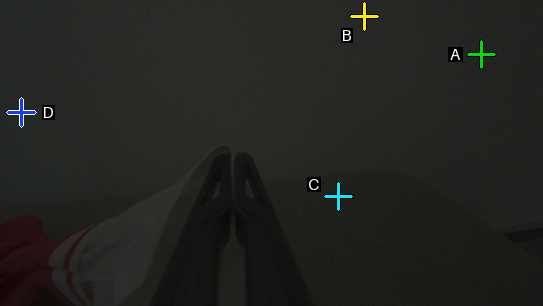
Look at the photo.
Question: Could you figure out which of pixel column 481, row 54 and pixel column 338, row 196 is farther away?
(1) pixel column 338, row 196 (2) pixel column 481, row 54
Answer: 2

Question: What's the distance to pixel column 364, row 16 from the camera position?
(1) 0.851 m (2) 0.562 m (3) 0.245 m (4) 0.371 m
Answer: 2

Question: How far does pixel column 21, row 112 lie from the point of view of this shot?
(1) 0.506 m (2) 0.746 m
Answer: 1

